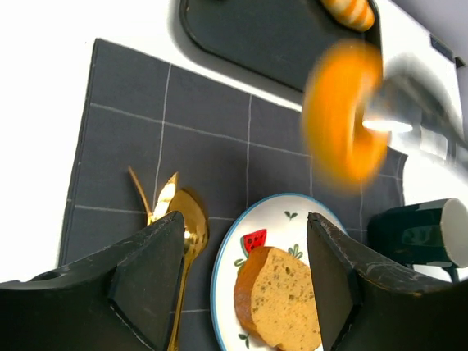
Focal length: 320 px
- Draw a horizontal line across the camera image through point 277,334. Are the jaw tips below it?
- No.
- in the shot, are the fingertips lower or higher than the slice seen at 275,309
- The fingertips are higher in the shot.
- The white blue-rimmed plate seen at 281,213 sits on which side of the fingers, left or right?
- Easy: right.
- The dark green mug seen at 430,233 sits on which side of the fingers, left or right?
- Easy: right.
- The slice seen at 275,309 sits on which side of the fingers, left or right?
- Easy: right.
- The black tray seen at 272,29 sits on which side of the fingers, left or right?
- Easy: right.
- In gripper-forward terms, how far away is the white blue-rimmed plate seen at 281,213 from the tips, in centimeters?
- Roughly 12.3 centimeters.
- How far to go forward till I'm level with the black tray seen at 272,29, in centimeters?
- 34.5 centimeters from the fingertips.
